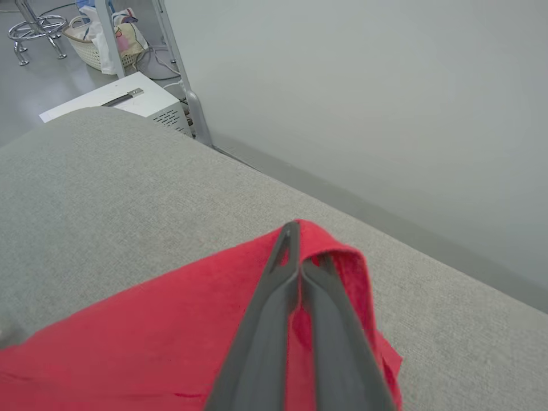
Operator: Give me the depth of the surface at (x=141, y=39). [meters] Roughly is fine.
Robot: 1.28
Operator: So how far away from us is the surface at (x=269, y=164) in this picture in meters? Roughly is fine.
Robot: 0.71
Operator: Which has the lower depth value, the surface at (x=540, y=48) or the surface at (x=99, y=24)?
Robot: surface at (x=540, y=48)
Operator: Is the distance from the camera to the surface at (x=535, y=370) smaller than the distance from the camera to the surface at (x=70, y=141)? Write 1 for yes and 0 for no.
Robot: 1
